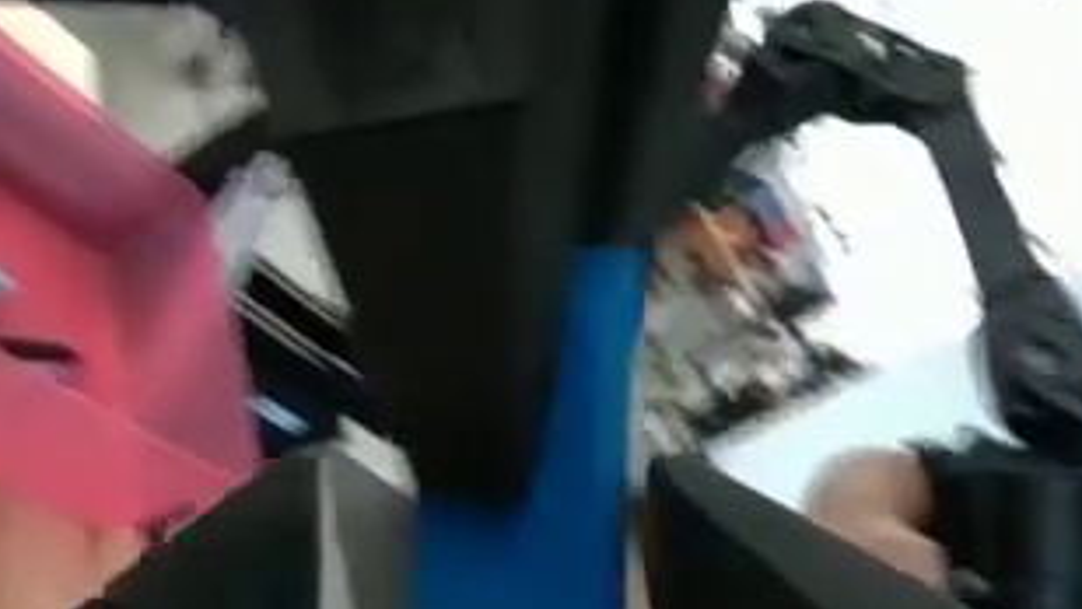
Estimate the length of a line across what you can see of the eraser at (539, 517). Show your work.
Actual size: about 2.0 cm
Opposite edges: (418, 512), (621, 522)
Size in the image = sqrt((621 - 418)^2 + (522 - 512)^2) = 203 px
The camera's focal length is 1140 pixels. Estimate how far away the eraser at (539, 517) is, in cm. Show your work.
Distance from the camera = focal length * actual size / size in the image = 1140 * 2.0 / 203 = 11.2 cm
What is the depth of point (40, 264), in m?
0.554
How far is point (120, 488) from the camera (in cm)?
47.0
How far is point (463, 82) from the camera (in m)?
0.101
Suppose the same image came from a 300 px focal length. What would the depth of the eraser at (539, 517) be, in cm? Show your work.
Distance from the camera = focal length * actual size / size in the image = 300 * 2.0 / 203 = 3.0 cm
